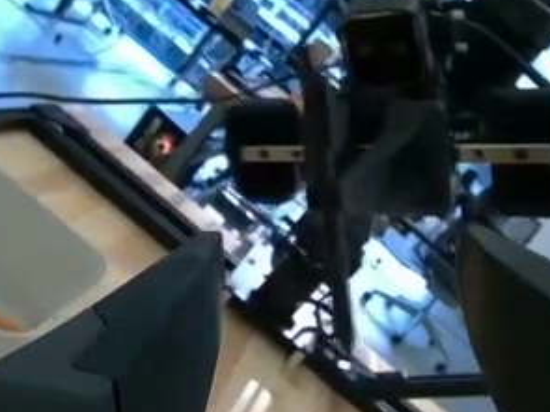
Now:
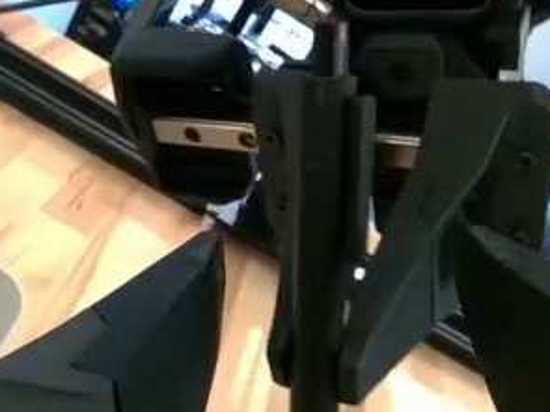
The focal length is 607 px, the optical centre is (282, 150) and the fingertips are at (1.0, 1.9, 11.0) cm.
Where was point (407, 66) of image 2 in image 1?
[382, 99]
